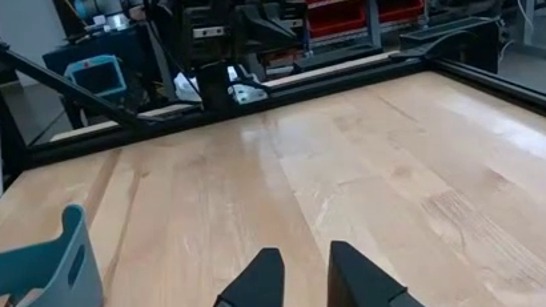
Distance between point (x=244, y=217) and point (x=121, y=41) please
Give it in inches. Approx. 95.4 inches
Distance between point (x=45, y=173) and point (x=352, y=170) please
Give it in inches. Approx. 19.6 inches
Distance between point (x=116, y=85) and point (x=48, y=209) please
Give it in inches. Approx. 86.8 inches
how far away is point (x=48, y=209) from the camera in this shot
Give it in inches. Approx. 21.5 inches
How far away does point (x=116, y=85) sit from the point where this was shot (inches)? Approx. 102.2 inches
When you look at this photo, can you tell me which of the two, point (x=352, y=170) or point (x=45, y=173), is positioned farther away from the camera that took it? Point (x=45, y=173)
